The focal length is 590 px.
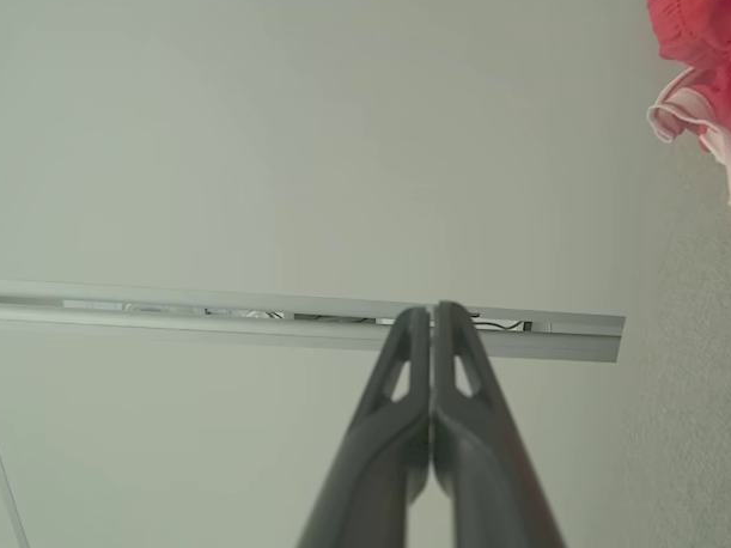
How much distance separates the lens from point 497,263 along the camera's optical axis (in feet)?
2.55

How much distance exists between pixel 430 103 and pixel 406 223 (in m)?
0.16

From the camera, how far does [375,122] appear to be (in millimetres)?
736

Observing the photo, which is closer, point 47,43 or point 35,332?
point 47,43

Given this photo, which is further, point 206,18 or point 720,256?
point 206,18

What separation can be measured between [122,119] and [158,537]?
677 millimetres

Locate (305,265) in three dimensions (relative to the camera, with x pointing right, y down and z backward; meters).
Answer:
(-0.080, -0.012, -0.818)

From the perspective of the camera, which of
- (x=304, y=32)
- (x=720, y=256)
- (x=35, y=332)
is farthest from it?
(x=35, y=332)

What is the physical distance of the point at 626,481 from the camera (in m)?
0.39

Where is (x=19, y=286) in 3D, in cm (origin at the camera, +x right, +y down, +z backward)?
(-48.8, 1.8, -88.8)

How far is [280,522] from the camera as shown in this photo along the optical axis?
3.166 ft

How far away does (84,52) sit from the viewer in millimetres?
755

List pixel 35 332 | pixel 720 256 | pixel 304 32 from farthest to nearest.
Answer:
pixel 35 332, pixel 304 32, pixel 720 256

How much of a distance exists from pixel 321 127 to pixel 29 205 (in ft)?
1.36

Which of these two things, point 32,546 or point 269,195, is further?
point 32,546

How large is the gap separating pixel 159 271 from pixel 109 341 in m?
0.14

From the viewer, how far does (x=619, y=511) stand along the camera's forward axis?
1.321 ft

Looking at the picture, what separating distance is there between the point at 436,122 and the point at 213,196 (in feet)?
1.01

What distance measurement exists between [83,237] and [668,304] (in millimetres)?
760

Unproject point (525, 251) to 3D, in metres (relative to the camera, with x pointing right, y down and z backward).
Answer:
(0.212, -0.029, -0.766)

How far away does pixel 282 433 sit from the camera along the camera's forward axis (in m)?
0.91

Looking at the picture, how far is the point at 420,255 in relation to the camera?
0.79 meters

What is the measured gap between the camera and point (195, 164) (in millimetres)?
787
